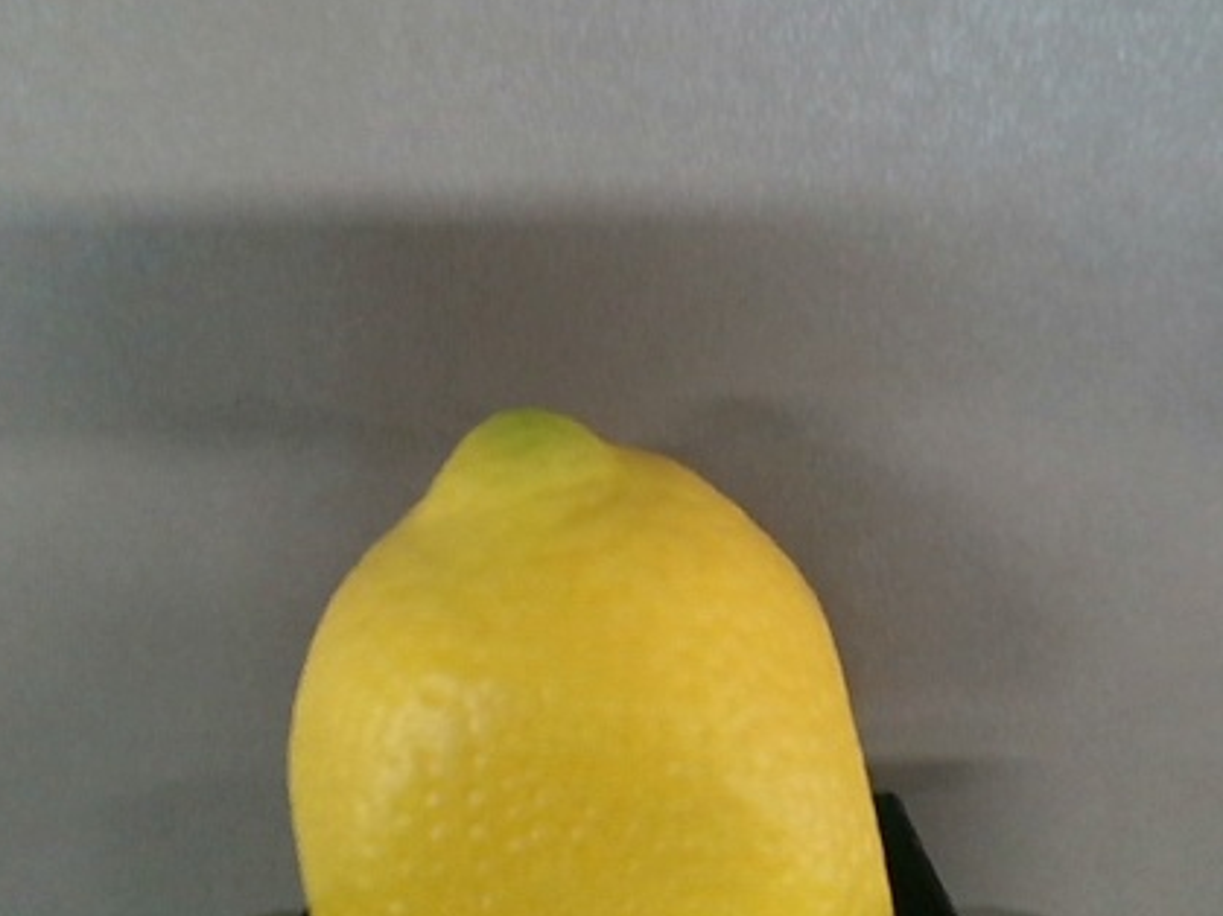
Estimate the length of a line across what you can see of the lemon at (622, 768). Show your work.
True size ≈ 5.7 cm
Edge pixels: (290, 768), (862, 768)
Apparent size = 862 - 290 = 572 px
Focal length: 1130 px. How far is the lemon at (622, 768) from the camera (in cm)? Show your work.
Depth = focal length · true size / apparent size = 1130 · 5.7 / 572 = 11.3 cm
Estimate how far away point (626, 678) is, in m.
0.103
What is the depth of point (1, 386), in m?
0.148
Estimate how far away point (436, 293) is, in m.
0.145
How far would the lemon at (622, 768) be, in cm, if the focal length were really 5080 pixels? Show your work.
Depth = focal length · true size / apparent size = 5080 · 5.7 / 572 = 50.6 cm
